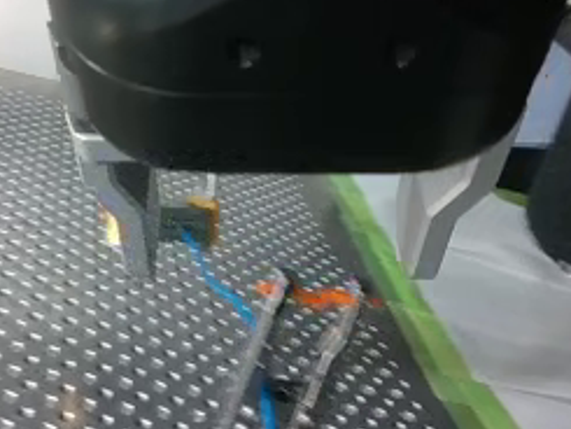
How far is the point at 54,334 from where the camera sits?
0.405 m

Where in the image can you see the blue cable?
(236,306)

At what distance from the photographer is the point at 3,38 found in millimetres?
1178

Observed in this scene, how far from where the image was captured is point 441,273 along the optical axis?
666 millimetres

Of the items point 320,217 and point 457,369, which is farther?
point 320,217

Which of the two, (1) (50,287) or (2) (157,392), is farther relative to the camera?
(1) (50,287)

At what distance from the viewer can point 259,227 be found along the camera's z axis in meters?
0.622

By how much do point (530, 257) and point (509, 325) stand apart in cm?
24.0

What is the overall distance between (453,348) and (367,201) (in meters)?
0.253

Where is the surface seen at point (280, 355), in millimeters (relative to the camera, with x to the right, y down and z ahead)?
(-3, 92, 460)

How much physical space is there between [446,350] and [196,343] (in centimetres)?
20.0

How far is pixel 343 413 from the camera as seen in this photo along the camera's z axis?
1.403 feet

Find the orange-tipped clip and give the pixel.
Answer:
(325, 301)

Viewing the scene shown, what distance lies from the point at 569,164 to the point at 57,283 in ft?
2.120

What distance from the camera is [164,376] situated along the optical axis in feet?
1.319

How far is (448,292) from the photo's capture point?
636mm

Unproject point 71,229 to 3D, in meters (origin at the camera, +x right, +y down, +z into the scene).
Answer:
(-0.158, 0.011, 0.511)

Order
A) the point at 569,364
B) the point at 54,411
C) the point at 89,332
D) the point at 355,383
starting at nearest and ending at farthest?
the point at 54,411 → the point at 89,332 → the point at 355,383 → the point at 569,364

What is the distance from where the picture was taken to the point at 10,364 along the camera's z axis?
14.52 inches
